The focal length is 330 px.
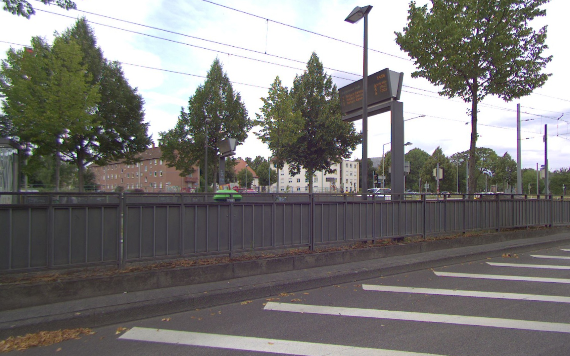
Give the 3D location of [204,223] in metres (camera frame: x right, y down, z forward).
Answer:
(-1.14, 0.63, 4.77)

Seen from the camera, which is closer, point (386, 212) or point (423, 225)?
point (386, 212)

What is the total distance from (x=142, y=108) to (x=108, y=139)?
3.98 meters

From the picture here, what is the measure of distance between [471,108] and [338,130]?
72.0 ft

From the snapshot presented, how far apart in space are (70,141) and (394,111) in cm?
2612

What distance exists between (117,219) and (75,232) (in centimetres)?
45

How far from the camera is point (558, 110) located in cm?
2591

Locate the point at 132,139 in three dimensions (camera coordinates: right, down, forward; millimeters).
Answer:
(-11461, -2741, 25464)

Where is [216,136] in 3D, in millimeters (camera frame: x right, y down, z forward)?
(-6450, -3718, 31424)

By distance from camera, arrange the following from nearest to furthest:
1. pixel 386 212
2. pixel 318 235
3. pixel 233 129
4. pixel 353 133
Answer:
pixel 318 235
pixel 386 212
pixel 233 129
pixel 353 133

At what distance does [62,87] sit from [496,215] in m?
15.7

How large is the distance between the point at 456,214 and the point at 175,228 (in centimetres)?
622

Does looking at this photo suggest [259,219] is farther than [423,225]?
No

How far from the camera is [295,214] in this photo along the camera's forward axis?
5.46 metres

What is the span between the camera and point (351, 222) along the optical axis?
19.9 ft

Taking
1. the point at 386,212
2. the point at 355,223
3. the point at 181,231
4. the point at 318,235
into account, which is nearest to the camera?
the point at 181,231

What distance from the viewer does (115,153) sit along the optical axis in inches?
1022

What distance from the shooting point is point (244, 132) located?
1114 inches

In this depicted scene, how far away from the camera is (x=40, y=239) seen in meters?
3.83

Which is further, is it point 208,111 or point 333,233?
point 208,111

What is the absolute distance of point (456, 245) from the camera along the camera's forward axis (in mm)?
7017

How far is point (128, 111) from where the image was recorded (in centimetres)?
2389

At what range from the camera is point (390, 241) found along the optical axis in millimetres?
6323
